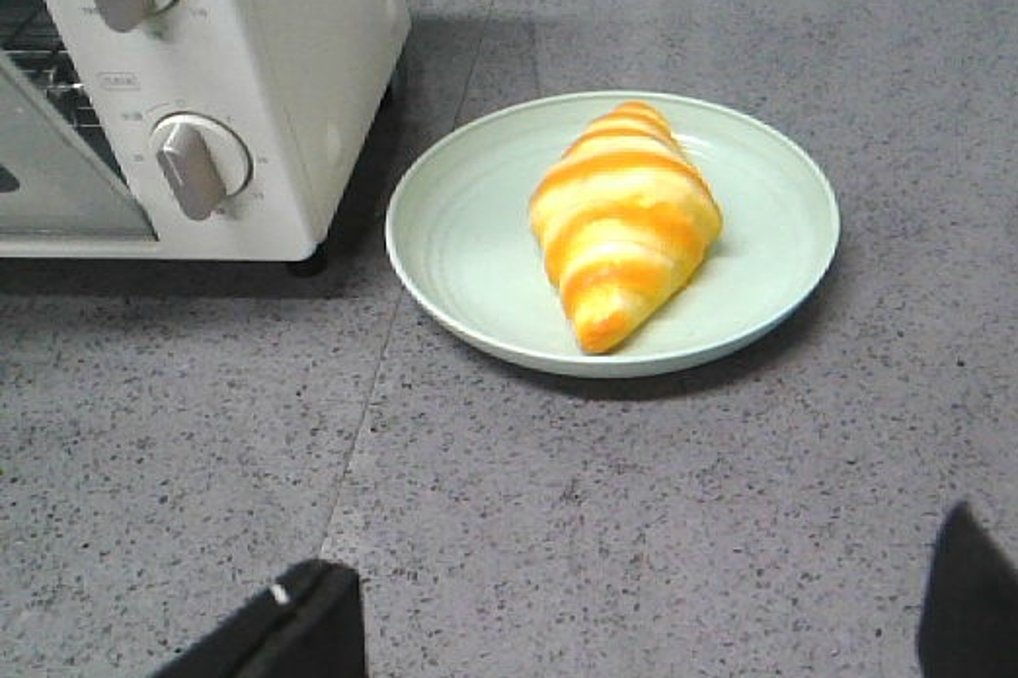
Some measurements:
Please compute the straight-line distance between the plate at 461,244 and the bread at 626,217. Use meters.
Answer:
0.090 m
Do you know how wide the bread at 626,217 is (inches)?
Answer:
3.0 in
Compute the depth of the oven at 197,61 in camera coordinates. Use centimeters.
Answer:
33.3 cm
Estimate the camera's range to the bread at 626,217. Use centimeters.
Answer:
38.9 cm
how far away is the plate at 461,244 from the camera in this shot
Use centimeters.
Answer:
43.9 cm
